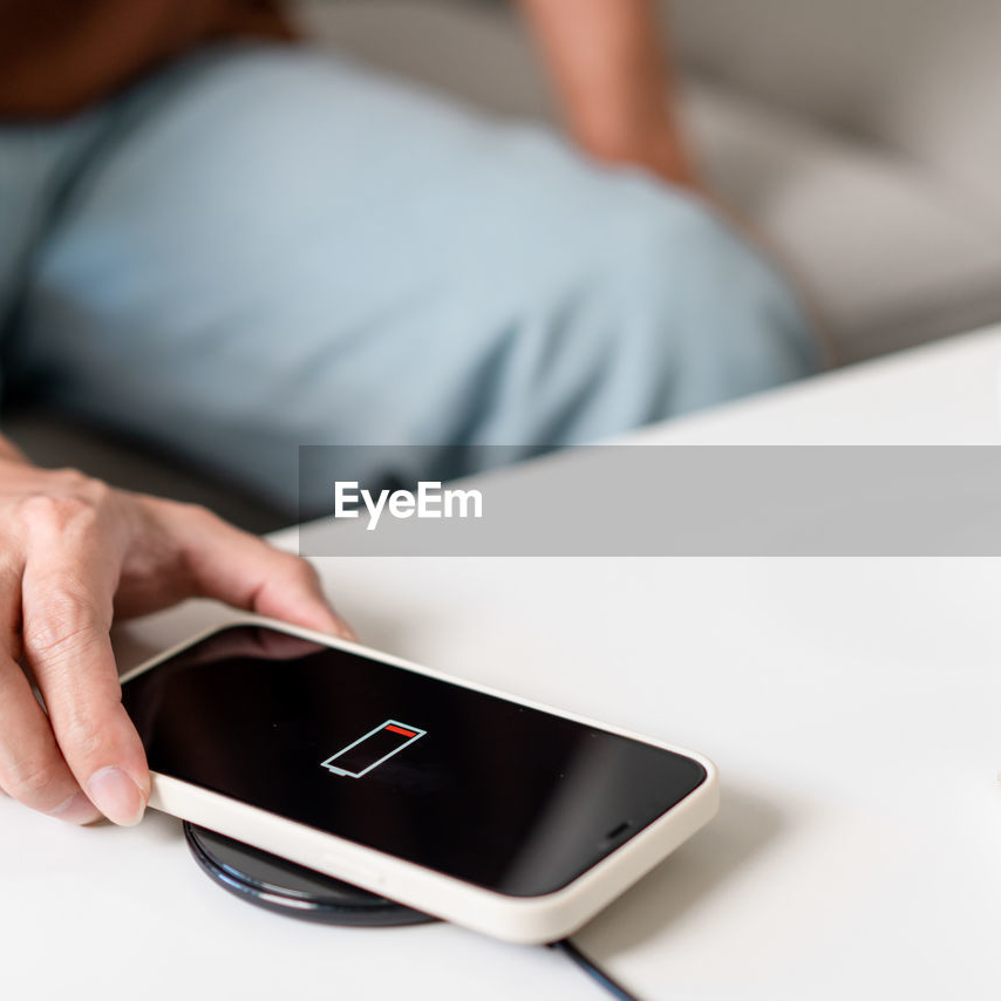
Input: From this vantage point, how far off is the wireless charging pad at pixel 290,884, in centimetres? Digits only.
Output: 49.6
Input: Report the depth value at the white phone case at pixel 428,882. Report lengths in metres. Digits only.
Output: 0.478
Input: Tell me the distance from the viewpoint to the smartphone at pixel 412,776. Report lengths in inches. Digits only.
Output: 20.3
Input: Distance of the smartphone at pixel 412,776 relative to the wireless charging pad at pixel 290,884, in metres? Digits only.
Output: 0.040
